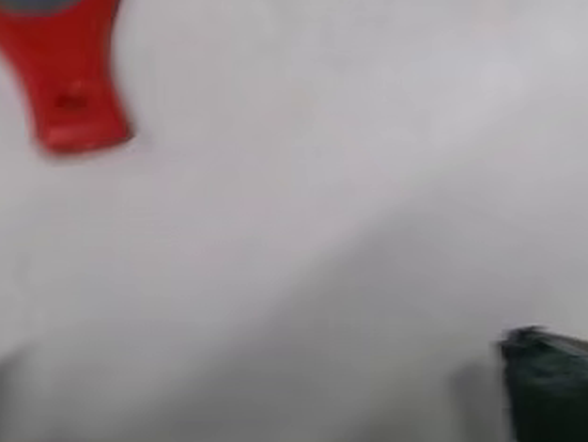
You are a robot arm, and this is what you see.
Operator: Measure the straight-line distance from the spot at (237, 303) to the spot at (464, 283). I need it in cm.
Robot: About 3.8 centimeters, straight-line.
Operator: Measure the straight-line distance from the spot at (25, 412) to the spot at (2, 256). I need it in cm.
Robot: About 3.1 centimeters, straight-line.
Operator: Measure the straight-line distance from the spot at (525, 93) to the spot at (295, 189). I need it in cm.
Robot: About 6.0 centimeters, straight-line.
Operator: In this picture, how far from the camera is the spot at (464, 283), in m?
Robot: Its depth is about 0.129 meters.
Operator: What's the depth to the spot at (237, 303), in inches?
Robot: It's 4.8 inches away.
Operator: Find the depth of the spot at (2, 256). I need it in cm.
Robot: 12.1 centimeters or so.
